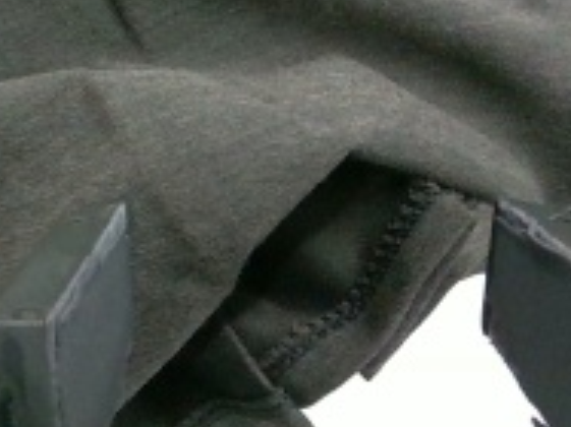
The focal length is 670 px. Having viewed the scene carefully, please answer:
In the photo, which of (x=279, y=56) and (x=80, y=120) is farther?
(x=279, y=56)

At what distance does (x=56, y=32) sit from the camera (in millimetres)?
158

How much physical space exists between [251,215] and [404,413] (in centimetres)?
10.2

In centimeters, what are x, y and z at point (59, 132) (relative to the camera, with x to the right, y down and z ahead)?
(-4.2, -1.5, 12.1)

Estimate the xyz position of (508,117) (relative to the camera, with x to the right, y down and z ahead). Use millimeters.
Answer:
(61, -26, 184)

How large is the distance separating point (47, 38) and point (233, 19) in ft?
0.153

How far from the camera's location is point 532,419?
0.688 feet

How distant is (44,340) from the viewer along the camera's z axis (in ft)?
0.226

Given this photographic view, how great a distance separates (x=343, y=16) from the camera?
0.572 feet

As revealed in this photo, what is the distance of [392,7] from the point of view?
174mm

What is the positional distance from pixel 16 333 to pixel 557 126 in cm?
15.9

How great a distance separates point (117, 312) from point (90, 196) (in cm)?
3.3

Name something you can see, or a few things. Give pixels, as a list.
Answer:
- stitched hem (352,300)

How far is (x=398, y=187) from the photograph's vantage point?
0.146 meters

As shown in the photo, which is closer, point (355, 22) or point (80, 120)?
point (80, 120)

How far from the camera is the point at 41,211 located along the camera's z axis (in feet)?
0.389

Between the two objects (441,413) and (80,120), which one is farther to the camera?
(441,413)

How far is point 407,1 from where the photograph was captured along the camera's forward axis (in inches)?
6.84
